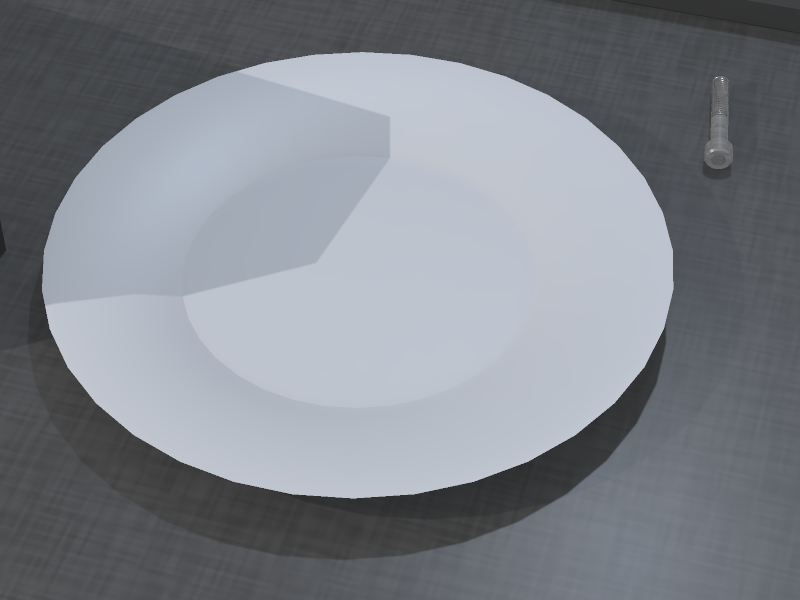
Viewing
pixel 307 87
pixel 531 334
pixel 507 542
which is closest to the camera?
pixel 507 542

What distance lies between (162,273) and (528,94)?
0.460ft

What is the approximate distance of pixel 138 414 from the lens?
0.565 meters

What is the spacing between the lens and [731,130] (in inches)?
26.46

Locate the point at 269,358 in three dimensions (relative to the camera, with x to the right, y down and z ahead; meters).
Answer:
(-0.039, 0.018, 0.594)

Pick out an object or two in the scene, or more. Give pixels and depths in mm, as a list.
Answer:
- bolt (719, 127): 662 mm

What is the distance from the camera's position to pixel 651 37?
70.7cm

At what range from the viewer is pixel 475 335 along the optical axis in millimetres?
600

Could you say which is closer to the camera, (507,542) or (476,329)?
(507,542)

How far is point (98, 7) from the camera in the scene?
71.9cm

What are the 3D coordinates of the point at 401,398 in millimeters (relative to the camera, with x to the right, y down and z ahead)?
(0, 29, 583)

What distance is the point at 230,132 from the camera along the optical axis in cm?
65.5

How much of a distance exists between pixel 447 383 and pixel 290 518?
65mm

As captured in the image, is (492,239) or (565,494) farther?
(492,239)

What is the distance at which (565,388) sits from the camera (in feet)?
1.884

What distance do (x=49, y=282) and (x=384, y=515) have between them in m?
0.129

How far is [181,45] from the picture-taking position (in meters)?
0.704

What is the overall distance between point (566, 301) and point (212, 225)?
11.7 cm
